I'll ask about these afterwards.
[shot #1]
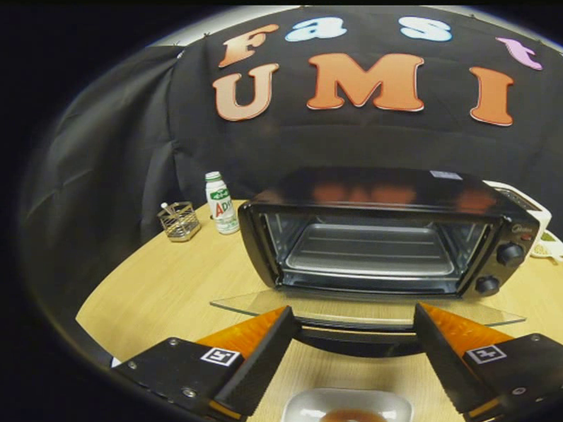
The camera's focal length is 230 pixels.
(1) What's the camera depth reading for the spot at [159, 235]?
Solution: 719 mm
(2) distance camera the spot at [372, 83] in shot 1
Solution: 698 mm
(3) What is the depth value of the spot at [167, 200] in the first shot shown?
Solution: 1201 mm
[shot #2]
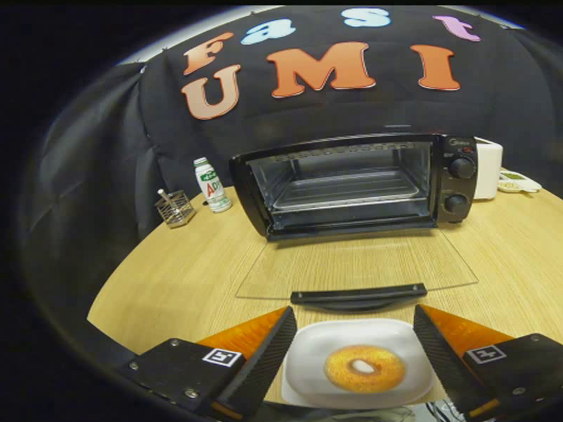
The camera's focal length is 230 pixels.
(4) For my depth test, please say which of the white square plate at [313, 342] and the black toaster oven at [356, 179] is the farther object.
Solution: The black toaster oven
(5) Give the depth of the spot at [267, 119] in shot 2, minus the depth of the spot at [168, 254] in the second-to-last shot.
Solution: 397 mm
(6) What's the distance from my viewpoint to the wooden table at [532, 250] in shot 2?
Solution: 191 mm
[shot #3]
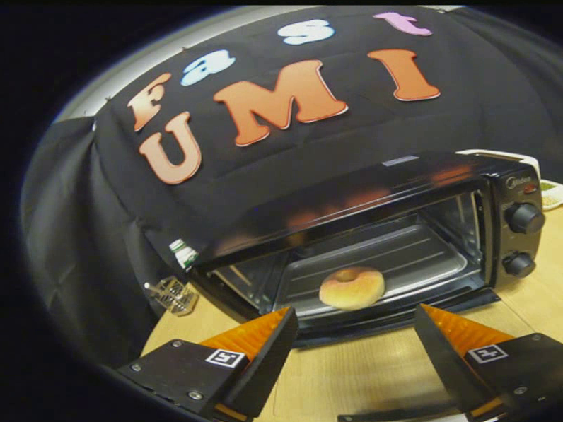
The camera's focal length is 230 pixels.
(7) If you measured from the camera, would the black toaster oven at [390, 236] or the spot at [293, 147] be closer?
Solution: The black toaster oven at [390, 236]
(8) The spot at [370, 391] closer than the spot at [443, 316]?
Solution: Nope
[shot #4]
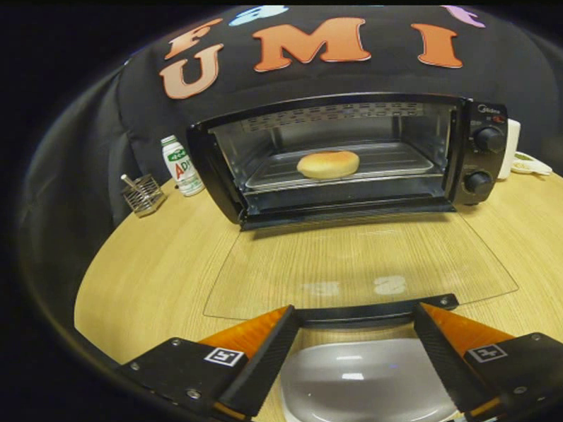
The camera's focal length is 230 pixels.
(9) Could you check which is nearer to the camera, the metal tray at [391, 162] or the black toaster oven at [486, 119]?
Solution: The black toaster oven
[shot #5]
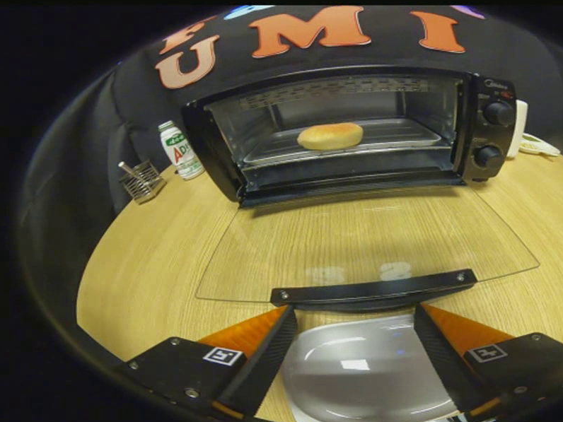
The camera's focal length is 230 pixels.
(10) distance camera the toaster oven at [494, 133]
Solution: 165 mm
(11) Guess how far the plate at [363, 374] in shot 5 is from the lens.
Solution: 108 mm
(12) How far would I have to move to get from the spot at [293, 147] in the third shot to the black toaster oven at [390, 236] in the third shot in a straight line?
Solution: 612 mm
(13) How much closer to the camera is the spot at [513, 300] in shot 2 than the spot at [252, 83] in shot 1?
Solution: 752 mm
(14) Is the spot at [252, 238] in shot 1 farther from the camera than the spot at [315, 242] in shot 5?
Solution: Yep
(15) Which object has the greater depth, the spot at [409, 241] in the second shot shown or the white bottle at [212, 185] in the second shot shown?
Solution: The white bottle at [212, 185] in the second shot shown
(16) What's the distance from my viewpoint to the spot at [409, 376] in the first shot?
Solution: 171 mm
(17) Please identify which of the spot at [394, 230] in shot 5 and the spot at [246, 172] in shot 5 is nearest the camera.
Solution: The spot at [394, 230] in shot 5
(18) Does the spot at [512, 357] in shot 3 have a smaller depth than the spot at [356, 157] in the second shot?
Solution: Yep
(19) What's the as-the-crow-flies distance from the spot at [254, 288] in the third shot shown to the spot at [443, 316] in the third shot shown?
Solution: 236 mm
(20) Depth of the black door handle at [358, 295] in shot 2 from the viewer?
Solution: 214 mm
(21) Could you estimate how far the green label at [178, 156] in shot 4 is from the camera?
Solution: 544 mm
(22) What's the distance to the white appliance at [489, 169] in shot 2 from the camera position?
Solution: 324 mm
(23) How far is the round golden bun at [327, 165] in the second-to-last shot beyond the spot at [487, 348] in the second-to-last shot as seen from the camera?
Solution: 194 mm
